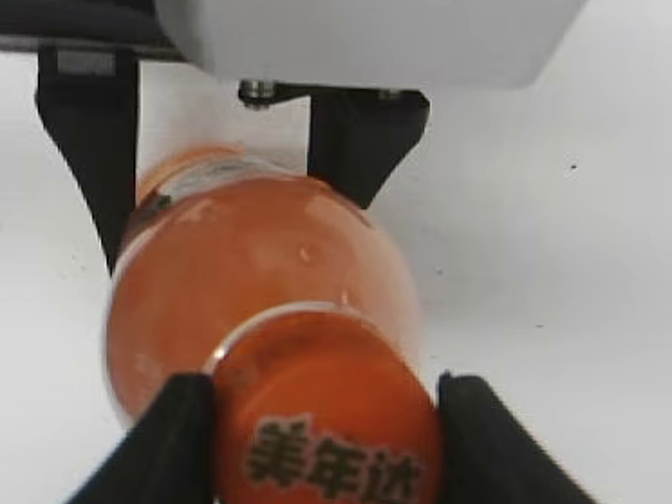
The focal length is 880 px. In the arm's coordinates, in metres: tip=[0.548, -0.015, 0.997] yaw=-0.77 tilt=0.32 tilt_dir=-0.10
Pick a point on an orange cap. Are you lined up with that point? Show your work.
Orange cap: at (327, 465)
Going straight down, the gripper lands at: (327, 448)
Offset right in the image ~ -0.005 m
Offset up in the image ~ 0.005 m
Image right, in the arm's axes = (cos(yaw), sin(yaw)) = (cos(-0.77), sin(-0.77)) = (0.718, -0.696)
Image up, in the arm's axes = (-sin(yaw), cos(yaw)) = (0.696, 0.718)
Move = offset right * image right + offset up * image up = -0.005 * (0.718, -0.696) + 0.005 * (0.696, 0.718) = (0.000, 0.007) m
Goal = tip + move = (0.548, -0.015) + (0.000, 0.007) = (0.548, -0.008) m
Length of the move = sqrt(0.000**2 + 0.007**2) = 0.007 m
Lined up (within 0.02 m)? 0.007 < 0.02, so yes
